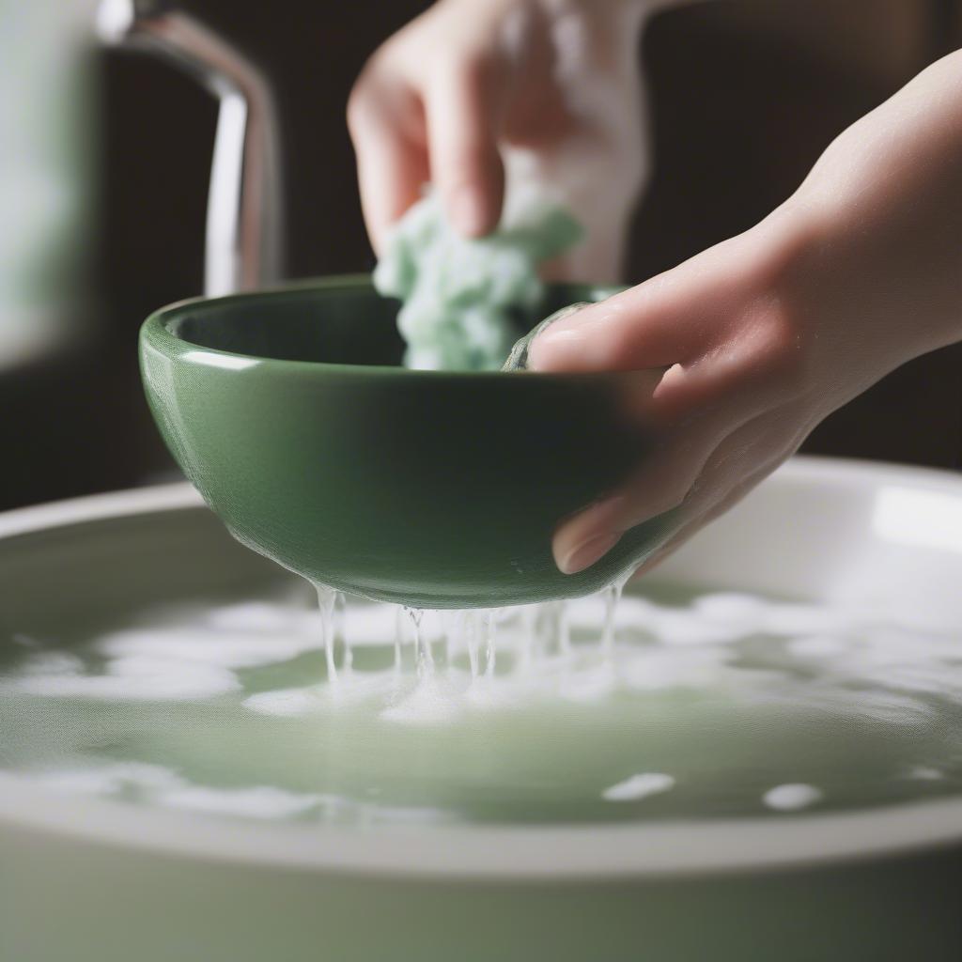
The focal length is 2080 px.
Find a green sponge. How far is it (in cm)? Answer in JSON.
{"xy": [469, 283], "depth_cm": 65.9}
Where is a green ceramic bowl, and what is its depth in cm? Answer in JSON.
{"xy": [387, 446], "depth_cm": 51.4}
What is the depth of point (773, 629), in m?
0.670
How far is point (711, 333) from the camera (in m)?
0.527
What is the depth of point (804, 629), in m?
0.670
